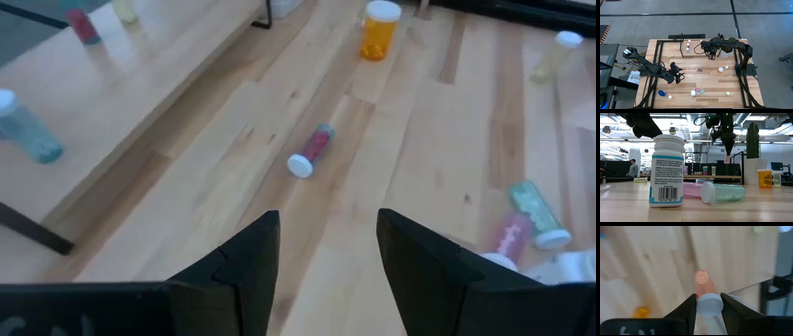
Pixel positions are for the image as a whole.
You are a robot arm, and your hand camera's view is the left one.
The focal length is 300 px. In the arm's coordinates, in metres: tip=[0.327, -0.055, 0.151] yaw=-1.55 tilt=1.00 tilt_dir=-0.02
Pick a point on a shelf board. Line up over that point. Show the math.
Shelf board: at (140, 84)
Going straight down, the gripper lands at: (302, 318)
Offset right in the image ≈ -0.178 m
Offset up in the image ≈ 0.219 m
Image right, in the arm's axes = (cos(yaw), sin(yaw)) = (cos(-1.55), sin(-1.55)) = (0.021, -1.000)
Image up, in the arm's axes = (-sin(yaw), cos(yaw)) = (1.000, 0.021)
Move = offset right × image right + offset up × image up = -0.178 × (0.021, -1.000) + 0.219 × (1.000, 0.021) = (0.215, 0.183) m
Goal = tip + move = (0.327, -0.055) + (0.215, 0.183) = (0.542, 0.128) m
Distance to move = √(0.215² + 0.183²) = 0.282 m
Lined up already (within 0.02 m)? 0.282 ≥ 0.02, so no
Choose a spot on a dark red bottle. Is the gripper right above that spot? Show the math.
Dark red bottle: at (311, 148)
Going straight down, the gripper lands at: (302, 318)
Offset right in the image ≈ 0.008 m
Offset up in the image ≈ 0.158 m
Image right, in the arm's axes = (cos(yaw), sin(yaw)) = (cos(-1.55), sin(-1.55)) = (0.021, -1.000)
Image up, in the arm's axes = (-sin(yaw), cos(yaw)) = (1.000, 0.021)
Move = offset right × image right + offset up × image up = 0.008 × (0.021, -1.000) + 0.158 × (1.000, 0.021) = (0.158, -0.005) m
Goal = tip + move = (0.327, -0.055) + (0.158, -0.005) = (0.485, -0.060) m
Distance to move = √(0.158² + (-0.005)²) = 0.158 m
Lined up (within 0.02 m)? 0.158 ≥ 0.02, so no
